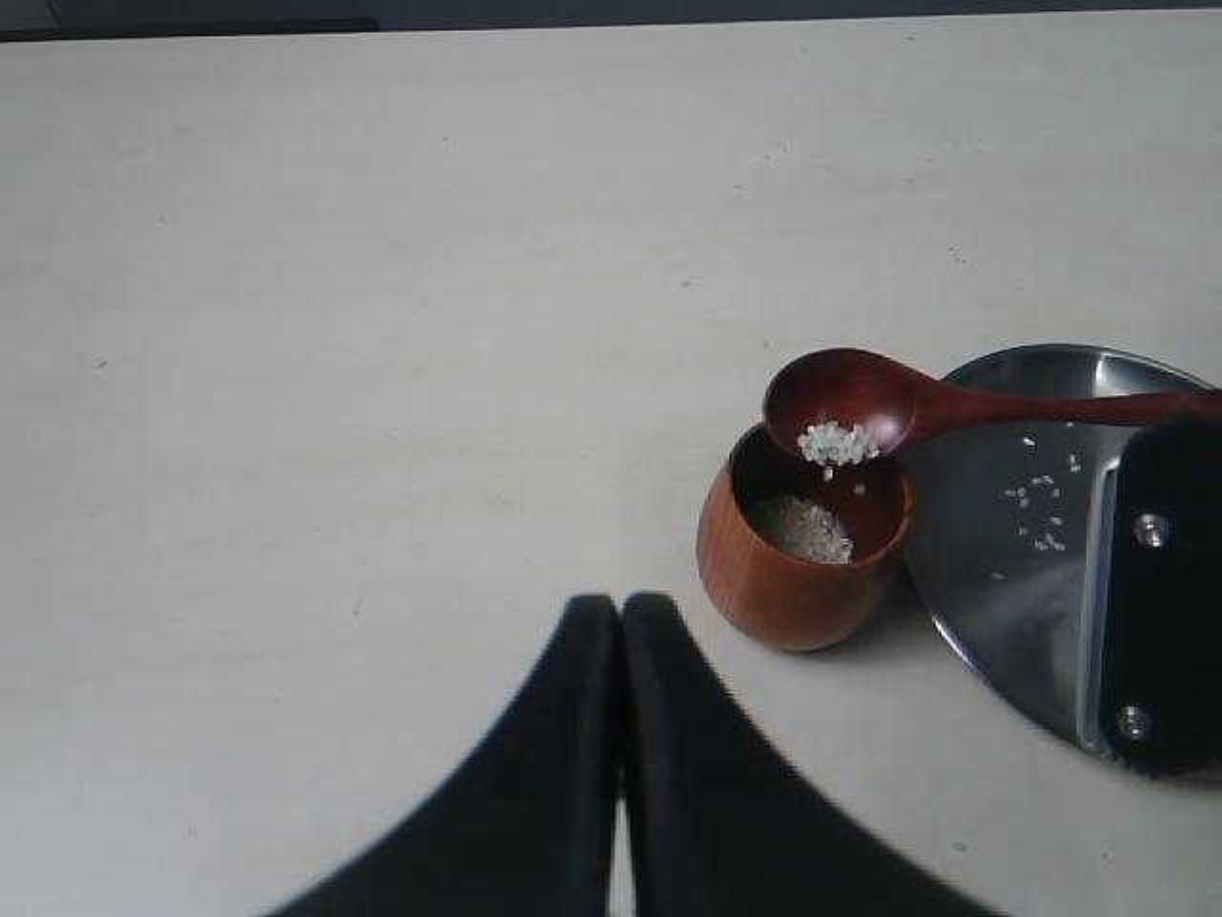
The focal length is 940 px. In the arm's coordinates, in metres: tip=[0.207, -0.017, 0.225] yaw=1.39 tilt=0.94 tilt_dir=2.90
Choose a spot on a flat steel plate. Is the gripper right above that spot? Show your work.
Flat steel plate: at (1012, 575)
Spot straight below the gripper: (549, 901)
Error right in the image ≈ 0.195 m
Error up in the image ≈ 0.126 m
Image right, in the arm's axes = (cos(yaw), sin(yaw)) = (cos(1.39), sin(1.39)) = (0.180, 0.984)
Image up, in the arm's axes = (-sin(yaw), cos(yaw)) = (-0.984, 0.180)
Move = error right * image right + error up * image up = 0.195 * (0.180, 0.984) + 0.126 * (-0.984, 0.180) = (-0.089, 0.215) m
Target = tip + move = (0.207, -0.017) + (-0.089, 0.215) = (0.118, 0.198) m
Length of the move = sqrt((-0.089)^2 + 0.215^2) = 0.233 m
Lined up (within 0.02 m)? 0.233 >= 0.02, so no
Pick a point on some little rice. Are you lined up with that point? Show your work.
Little rice: at (835, 446)
Spot straight below the gripper: (549, 901)
Error right in the image ≈ 0.095 m
Error up in the image ≈ 0.137 m
Image right, in the arm's axes = (cos(yaw), sin(yaw)) = (cos(1.39), sin(1.39)) = (0.180, 0.984)
Image up, in the arm's axes = (-sin(yaw), cos(yaw)) = (-0.984, 0.180)
Move = error right * image right + error up * image up = 0.095 * (0.180, 0.984) + 0.137 * (-0.984, 0.180) = (-0.118, 0.118) m
Target = tip + move = (0.207, -0.017) + (-0.118, 0.118) = (0.089, 0.101) m
Length of the move = sqrt((-0.118)^2 + 0.118^2) = 0.167 m
Lined up (within 0.02 m)? 0.167 >= 0.02, so no
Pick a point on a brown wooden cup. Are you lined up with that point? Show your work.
Brown wooden cup: at (793, 575)
Spot straight below the gripper: (549, 901)
Error right in the image ≈ 0.079 m
Error up in the image ≈ 0.093 m
Image right, in the arm's axes = (cos(yaw), sin(yaw)) = (cos(1.39), sin(1.39)) = (0.180, 0.984)
Image up, in the arm's axes = (-sin(yaw), cos(yaw)) = (-0.984, 0.180)
Move = error right * image right + error up * image up = 0.079 * (0.180, 0.984) + 0.093 * (-0.984, 0.180) = (-0.077, 0.094) m
Target = tip + move = (0.207, -0.017) + (-0.077, 0.094) = (0.130, 0.077) m
Length of the move = sqrt((-0.077)^2 + 0.094^2) = 0.122 m
Lined up (within 0.02 m)? 0.122 >= 0.02, so no
